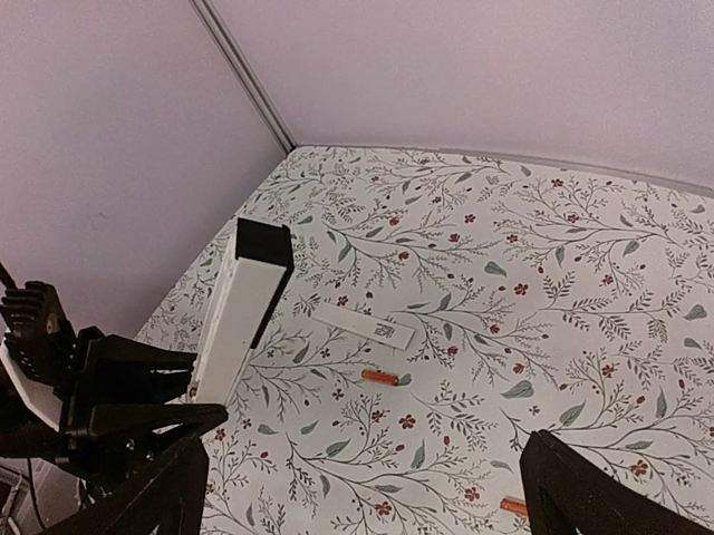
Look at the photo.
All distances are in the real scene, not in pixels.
**From the spot at (555,370), how far is the spot at (500,330)? Tell me briefly.**
My estimate is 7.9 cm.

**What distance is the spot at (500,330) from the camera at? Tell me briefly.**
Around 40.1 cm.

**Give an estimate of the distance between the spot at (533,29) and the spot at (154,176). Tell me briefly.**
About 71.5 cm apart.

